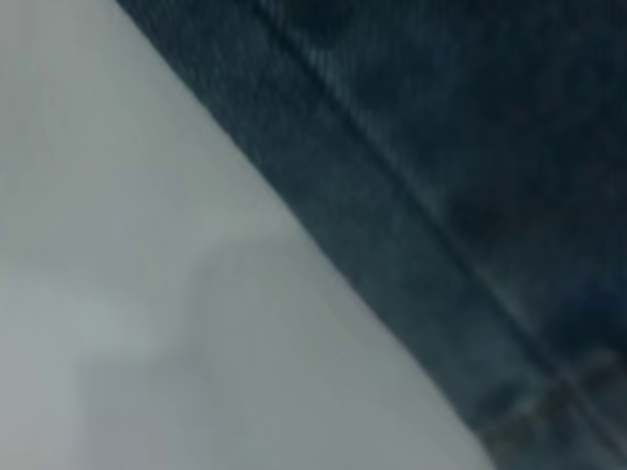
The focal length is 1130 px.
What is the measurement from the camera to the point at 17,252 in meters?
0.17

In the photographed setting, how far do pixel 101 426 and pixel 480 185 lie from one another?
0.226 ft

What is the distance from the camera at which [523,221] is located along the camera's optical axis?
171 millimetres

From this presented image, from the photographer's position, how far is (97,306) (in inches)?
6.73

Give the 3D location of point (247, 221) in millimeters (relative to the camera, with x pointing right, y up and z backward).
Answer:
(-10, 2, -169)

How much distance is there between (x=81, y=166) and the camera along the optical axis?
0.17m

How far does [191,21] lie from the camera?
0.16 m

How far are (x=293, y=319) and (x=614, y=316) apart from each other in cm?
4.8

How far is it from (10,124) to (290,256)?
0.05m

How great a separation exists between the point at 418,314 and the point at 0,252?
6.4 cm

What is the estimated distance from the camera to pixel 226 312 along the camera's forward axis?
17.2 centimetres

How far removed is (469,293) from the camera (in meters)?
0.17

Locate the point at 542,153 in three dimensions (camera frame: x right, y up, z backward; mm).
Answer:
(33, 12, -168)

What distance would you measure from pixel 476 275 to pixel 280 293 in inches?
1.15

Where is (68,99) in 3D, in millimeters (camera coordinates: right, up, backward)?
(-35, 20, -163)

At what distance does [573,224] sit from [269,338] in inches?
1.90

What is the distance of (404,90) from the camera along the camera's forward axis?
16.4cm

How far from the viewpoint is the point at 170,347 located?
0.569ft
